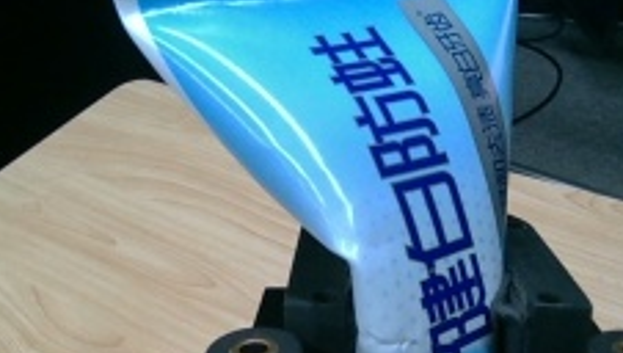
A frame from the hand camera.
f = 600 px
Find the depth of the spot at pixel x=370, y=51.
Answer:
Approx. 8.8 cm
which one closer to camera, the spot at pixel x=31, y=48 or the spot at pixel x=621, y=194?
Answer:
The spot at pixel x=31, y=48
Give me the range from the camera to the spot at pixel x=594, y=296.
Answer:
Approx. 32.1 cm
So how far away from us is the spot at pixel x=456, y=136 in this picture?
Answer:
Approx. 8.5 cm
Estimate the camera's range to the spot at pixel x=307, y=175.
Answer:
Approx. 8.3 cm
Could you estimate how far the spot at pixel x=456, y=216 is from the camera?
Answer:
Approx. 8.2 cm
